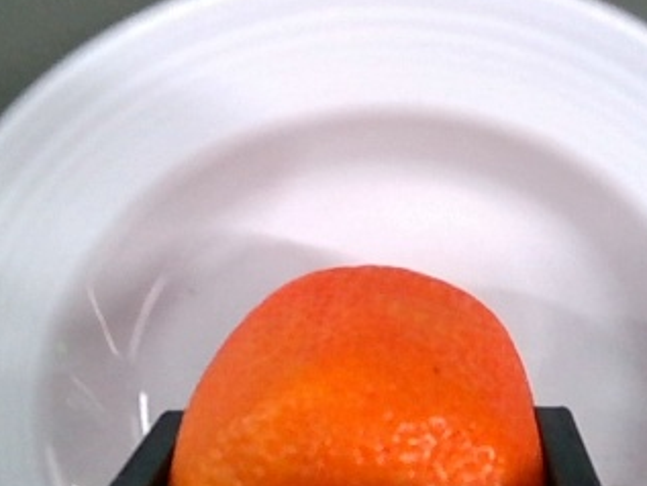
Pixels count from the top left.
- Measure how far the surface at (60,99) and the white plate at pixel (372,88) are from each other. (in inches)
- About 2.5 inches.
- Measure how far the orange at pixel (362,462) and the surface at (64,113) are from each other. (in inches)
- About 3.7 inches.
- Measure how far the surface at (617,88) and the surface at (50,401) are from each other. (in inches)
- About 5.7 inches.
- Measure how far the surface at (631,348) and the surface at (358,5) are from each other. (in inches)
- About 4.3 inches.
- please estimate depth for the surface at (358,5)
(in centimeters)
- Close to 16.0 centimeters.
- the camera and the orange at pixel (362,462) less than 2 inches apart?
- No.
